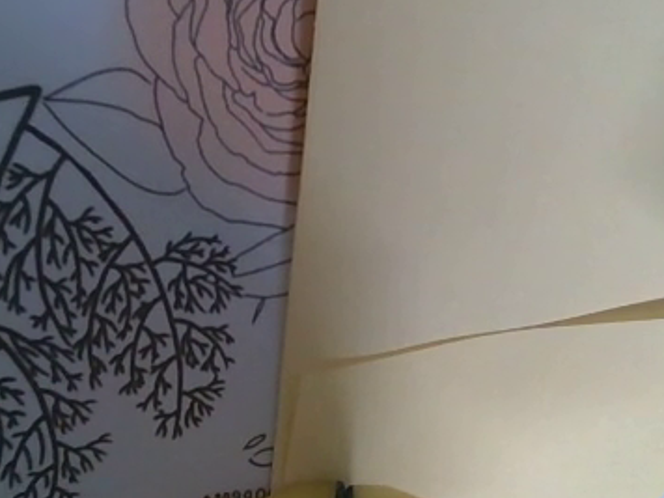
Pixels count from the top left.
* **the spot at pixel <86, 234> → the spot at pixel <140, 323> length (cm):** 1.1
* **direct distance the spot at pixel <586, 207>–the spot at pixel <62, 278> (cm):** 6.9
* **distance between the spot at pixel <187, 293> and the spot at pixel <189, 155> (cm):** 1.5
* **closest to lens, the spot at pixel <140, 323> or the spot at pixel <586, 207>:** spot at pixel <140, 323>
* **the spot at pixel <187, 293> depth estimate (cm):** 7.8
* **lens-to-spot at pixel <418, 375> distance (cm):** 9.5
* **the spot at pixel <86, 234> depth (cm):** 7.2
